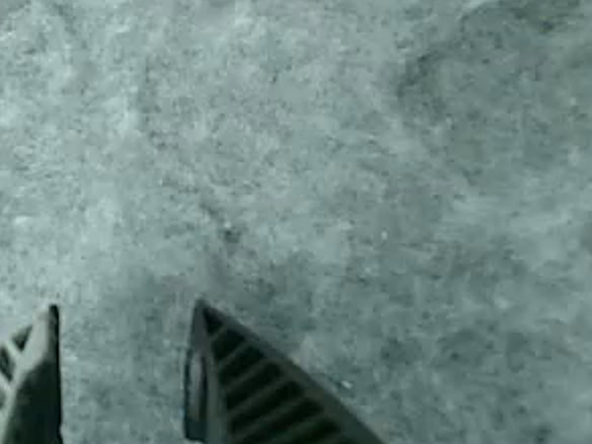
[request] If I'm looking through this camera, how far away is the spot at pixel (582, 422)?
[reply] 14.3 cm.
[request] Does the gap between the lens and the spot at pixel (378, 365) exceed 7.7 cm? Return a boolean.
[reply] True
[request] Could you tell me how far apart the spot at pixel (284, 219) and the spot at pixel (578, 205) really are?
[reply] 4.5 cm.
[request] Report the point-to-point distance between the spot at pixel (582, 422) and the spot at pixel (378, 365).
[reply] 3.1 cm.
